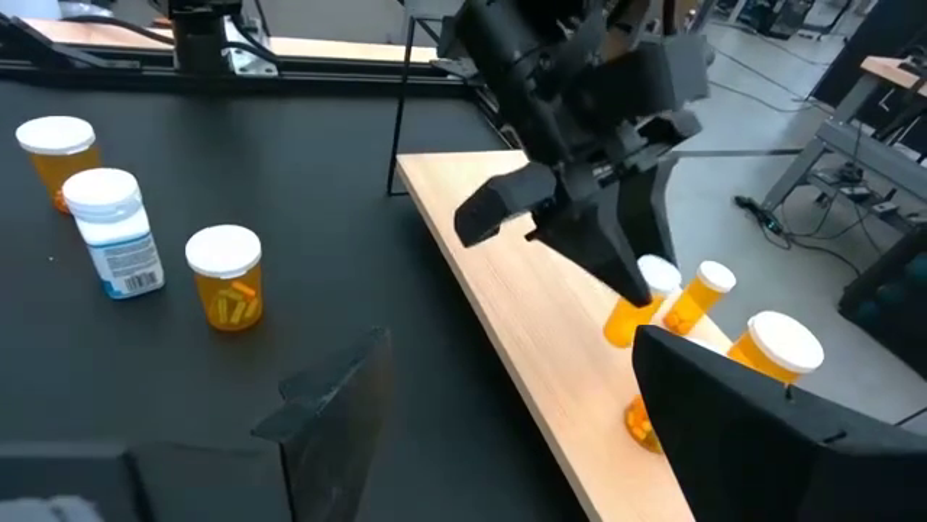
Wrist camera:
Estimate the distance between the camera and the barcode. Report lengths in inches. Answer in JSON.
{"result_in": 13.3}
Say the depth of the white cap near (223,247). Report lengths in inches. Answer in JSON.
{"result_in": 12.2}
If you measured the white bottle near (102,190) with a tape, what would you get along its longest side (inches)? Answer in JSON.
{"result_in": 3.5}
